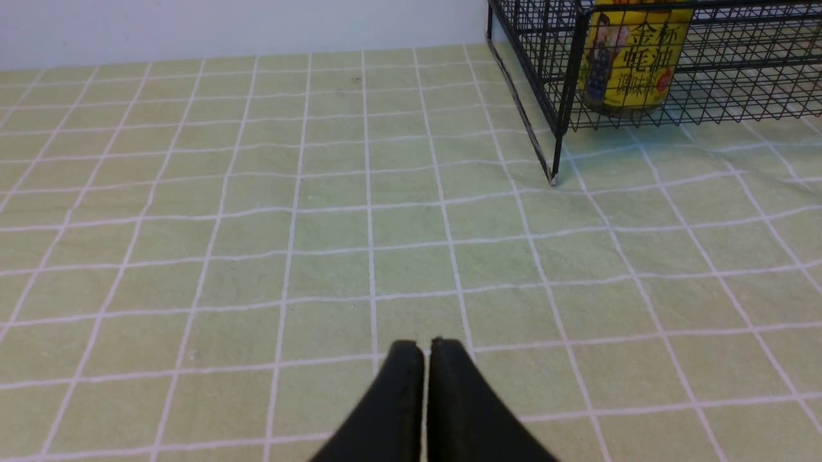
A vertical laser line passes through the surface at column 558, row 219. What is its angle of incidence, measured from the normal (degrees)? 0 degrees.
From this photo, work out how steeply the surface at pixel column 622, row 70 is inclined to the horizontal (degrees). 81 degrees.
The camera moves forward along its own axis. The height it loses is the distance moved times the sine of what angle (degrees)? 42 degrees.
